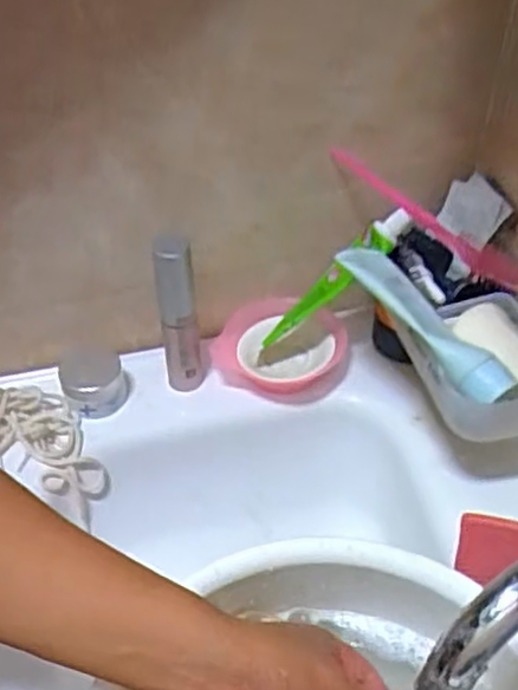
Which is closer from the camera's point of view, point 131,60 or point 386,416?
point 131,60

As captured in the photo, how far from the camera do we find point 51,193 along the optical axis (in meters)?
0.664

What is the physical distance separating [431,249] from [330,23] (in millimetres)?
207

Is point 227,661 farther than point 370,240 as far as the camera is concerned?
No

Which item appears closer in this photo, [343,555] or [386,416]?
[343,555]

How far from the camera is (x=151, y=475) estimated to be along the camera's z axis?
706 mm

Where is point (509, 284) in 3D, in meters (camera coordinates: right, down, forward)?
(0.203, -0.043, 0.687)

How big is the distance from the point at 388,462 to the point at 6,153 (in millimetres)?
402

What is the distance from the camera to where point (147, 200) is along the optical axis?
2.246ft

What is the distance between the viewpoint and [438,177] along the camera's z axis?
73.7cm

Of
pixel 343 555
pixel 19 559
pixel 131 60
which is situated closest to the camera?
pixel 19 559

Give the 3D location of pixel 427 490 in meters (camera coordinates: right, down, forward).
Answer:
(0.142, 0.126, 0.670)

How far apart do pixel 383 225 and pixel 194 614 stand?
41.0cm

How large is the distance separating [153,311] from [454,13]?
1.093 feet

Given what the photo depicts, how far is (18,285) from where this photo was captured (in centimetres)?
70.5

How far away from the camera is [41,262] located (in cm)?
69.7

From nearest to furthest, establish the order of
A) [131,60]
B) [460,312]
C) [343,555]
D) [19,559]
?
[19,559] < [343,555] < [131,60] < [460,312]

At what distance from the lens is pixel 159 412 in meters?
0.749

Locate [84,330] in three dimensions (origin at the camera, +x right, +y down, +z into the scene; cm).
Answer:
(-16.3, -1.1, 73.6)

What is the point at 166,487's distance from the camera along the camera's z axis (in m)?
0.706

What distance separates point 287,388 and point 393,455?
0.374 feet

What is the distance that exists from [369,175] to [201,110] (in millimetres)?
154

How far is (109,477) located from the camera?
0.703 metres
